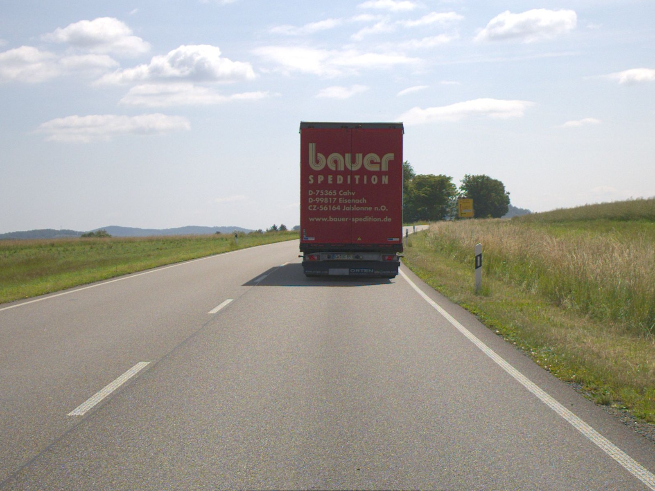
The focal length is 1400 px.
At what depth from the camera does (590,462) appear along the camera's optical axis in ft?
29.5

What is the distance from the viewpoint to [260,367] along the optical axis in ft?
47.7

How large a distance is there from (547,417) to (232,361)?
483 centimetres

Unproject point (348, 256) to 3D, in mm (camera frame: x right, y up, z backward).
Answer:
(516, -271, -34035)

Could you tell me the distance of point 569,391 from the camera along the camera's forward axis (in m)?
12.7

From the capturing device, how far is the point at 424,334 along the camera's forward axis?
742 inches

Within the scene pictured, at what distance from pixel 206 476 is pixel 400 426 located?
2458mm

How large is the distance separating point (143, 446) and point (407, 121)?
2495 cm

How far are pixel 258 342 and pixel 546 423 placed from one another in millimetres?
6992

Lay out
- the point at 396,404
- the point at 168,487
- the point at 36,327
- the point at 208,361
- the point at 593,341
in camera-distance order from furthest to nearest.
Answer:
the point at 36,327 > the point at 593,341 > the point at 208,361 > the point at 396,404 > the point at 168,487

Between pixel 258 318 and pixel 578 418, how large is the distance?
35.2 feet

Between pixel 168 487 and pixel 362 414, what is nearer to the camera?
pixel 168 487

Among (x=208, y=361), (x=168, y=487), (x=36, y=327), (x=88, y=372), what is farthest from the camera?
(x=36, y=327)

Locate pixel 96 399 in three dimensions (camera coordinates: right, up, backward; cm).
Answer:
(-194, -129, -1182)

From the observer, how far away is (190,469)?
856cm

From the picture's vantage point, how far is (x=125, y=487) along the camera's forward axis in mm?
8065

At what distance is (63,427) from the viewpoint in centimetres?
1024

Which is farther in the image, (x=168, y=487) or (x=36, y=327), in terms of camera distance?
(x=36, y=327)

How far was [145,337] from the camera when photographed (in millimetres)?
18107

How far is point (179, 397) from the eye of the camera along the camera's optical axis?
11968mm

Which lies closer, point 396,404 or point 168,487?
point 168,487

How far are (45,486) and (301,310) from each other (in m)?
15.6

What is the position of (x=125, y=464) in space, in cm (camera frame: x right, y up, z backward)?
(-126, -136, -877)
